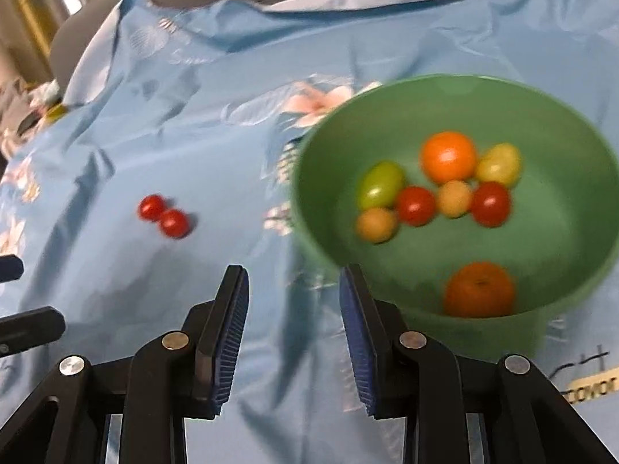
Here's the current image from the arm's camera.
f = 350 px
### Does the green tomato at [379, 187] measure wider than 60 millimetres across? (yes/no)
no

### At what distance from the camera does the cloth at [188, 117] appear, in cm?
40.2 centimetres

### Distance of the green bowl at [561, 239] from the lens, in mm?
187 millimetres

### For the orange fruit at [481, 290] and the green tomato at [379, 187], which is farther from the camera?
the green tomato

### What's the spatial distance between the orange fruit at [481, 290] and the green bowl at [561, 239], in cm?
8.7 centimetres

